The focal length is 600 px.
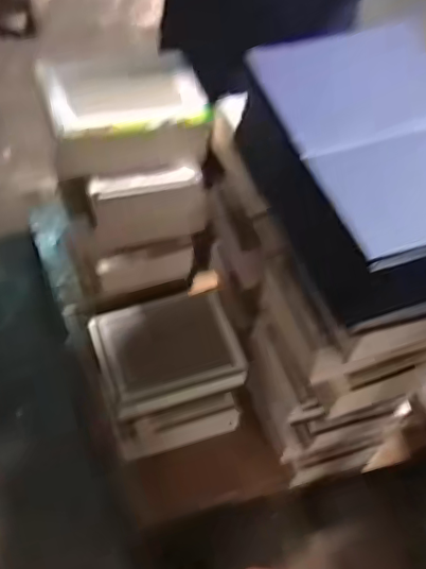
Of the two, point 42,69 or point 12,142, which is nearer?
point 42,69

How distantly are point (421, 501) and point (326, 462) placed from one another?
344mm

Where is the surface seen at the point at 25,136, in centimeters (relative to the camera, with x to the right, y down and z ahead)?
(-53.4, -41.0, 175.6)

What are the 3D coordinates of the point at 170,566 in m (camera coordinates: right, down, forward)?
(-0.081, 0.541, 1.085)

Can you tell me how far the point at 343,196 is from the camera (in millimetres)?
636

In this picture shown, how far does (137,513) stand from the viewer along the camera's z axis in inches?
44.00

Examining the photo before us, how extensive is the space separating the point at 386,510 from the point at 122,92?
961 millimetres

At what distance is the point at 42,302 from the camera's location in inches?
50.59

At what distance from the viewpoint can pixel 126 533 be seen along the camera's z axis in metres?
1.11

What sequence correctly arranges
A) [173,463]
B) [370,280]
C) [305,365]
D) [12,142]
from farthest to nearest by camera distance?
[12,142] → [173,463] → [305,365] → [370,280]

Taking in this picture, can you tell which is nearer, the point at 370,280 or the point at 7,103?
the point at 370,280

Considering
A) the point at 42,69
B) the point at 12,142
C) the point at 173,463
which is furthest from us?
the point at 12,142

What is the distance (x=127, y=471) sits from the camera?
44.86 inches

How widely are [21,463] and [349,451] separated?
0.64m

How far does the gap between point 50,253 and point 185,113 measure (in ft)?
1.79

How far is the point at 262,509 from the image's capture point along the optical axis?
1.11 metres

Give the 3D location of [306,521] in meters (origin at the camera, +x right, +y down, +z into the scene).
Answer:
(0.184, 0.463, 1.129)

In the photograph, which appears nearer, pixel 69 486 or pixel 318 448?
pixel 318 448

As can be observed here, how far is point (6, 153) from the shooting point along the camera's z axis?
1.74 meters

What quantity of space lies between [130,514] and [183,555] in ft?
0.42

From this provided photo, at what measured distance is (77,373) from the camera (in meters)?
1.21

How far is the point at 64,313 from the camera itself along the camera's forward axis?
4.095ft

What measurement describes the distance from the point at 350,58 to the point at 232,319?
497mm
